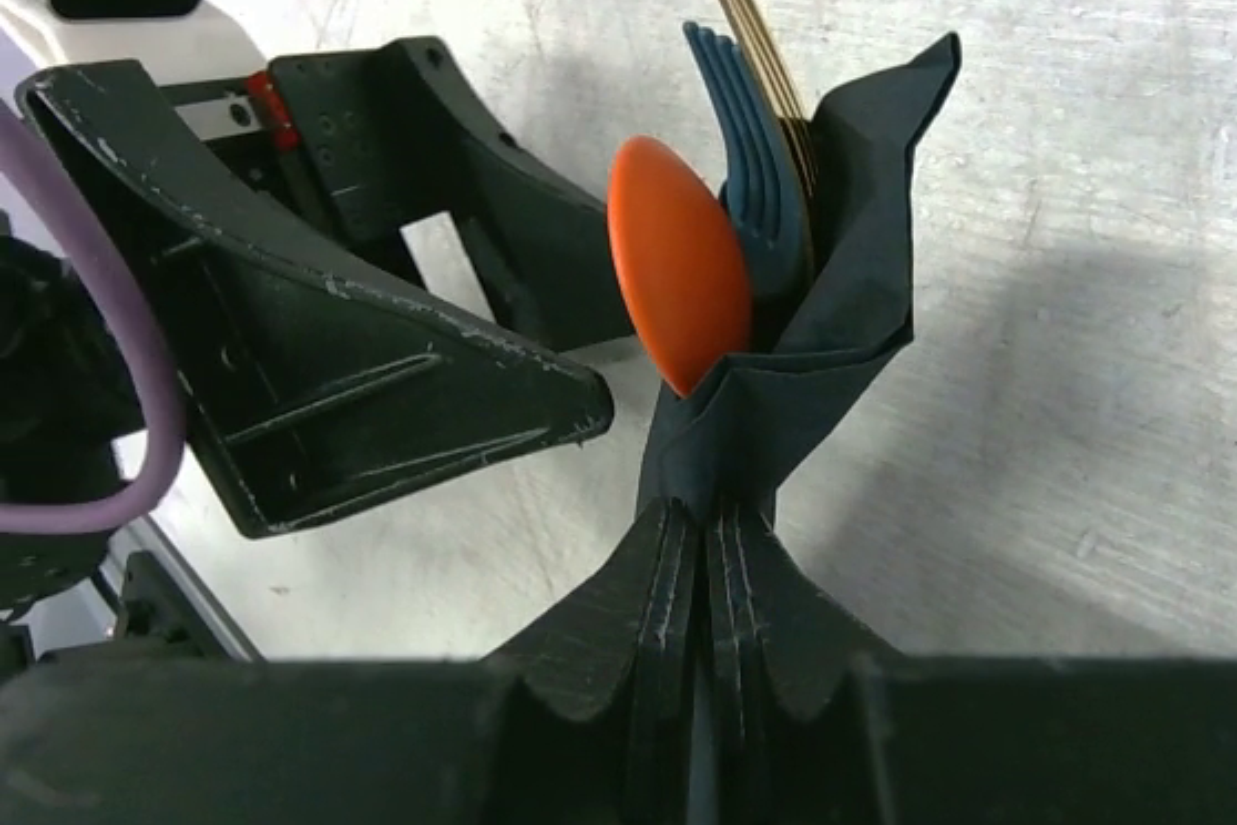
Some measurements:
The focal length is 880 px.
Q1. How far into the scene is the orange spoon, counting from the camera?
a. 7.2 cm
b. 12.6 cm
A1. b

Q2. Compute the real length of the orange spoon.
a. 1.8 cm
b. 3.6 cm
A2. b

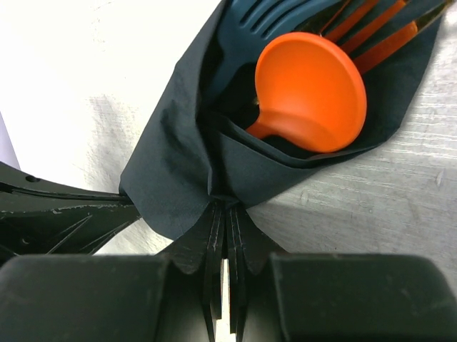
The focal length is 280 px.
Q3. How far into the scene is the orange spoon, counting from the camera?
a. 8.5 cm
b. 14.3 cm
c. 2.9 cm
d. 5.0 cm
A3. a

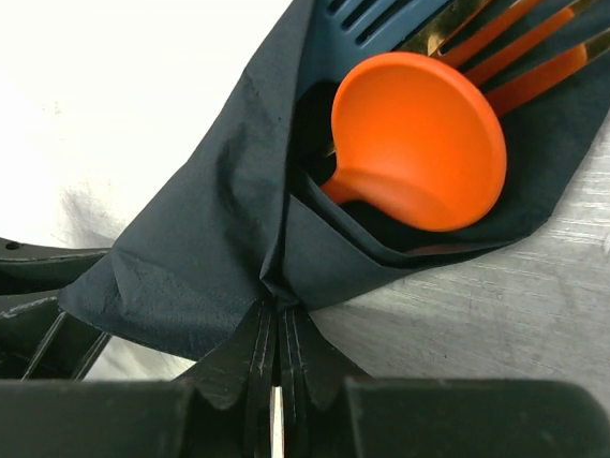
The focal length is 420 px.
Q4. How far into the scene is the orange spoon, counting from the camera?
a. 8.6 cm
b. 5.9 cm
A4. a

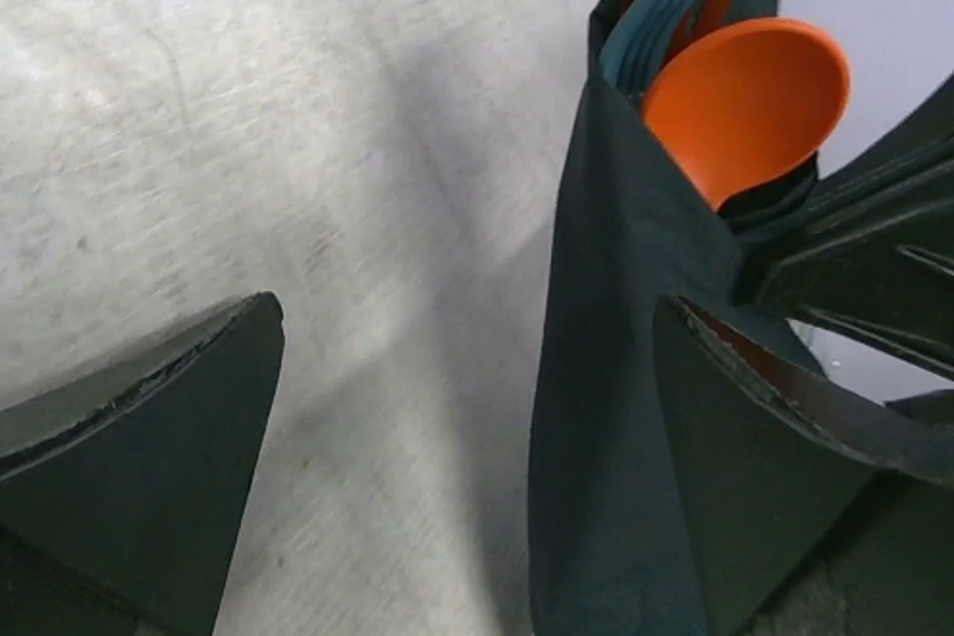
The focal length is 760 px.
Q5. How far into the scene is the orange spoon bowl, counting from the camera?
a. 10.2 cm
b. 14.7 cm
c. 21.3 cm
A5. b

